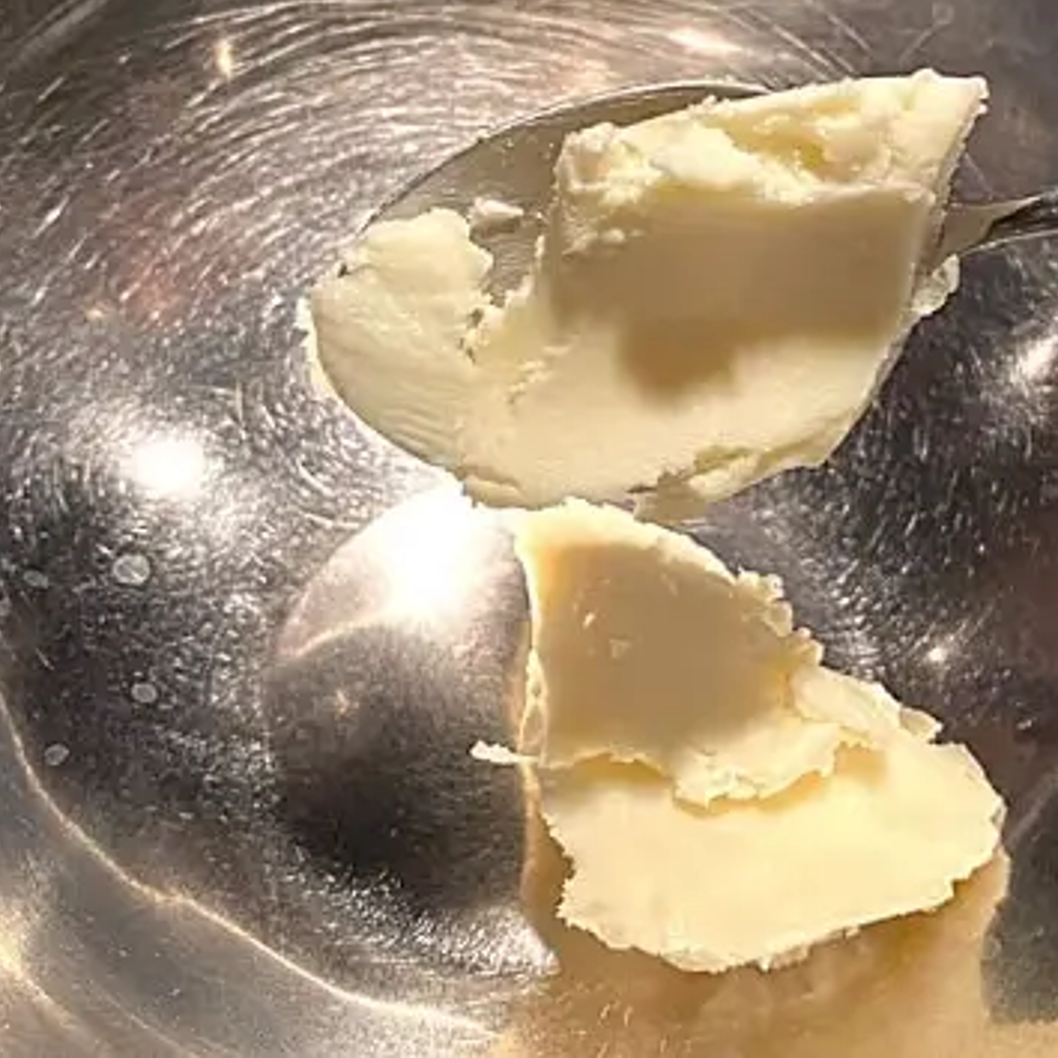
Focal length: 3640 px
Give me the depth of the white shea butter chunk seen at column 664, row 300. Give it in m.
0.390 metres
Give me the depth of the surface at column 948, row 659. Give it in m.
0.436 metres
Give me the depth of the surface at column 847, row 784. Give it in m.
0.401 metres
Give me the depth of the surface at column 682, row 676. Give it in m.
0.398 metres
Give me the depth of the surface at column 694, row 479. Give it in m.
0.389 metres
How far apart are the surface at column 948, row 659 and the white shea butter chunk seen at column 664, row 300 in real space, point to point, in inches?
2.8 inches
